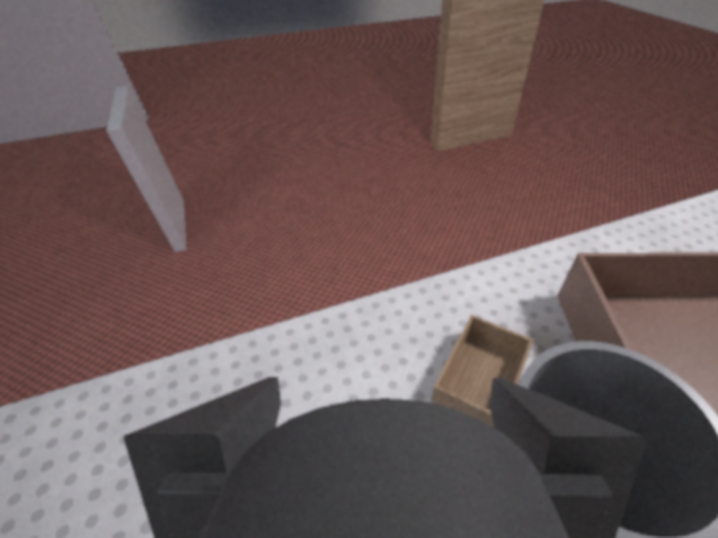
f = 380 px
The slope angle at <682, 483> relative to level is 90°.
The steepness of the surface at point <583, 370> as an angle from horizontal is 90°.
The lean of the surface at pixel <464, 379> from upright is 90°.
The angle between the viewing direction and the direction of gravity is 45°.
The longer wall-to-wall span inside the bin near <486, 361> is 7.2 centimeters.
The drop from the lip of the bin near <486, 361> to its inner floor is 2.3 centimeters.
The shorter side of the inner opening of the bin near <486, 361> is 4.8 centimeters.
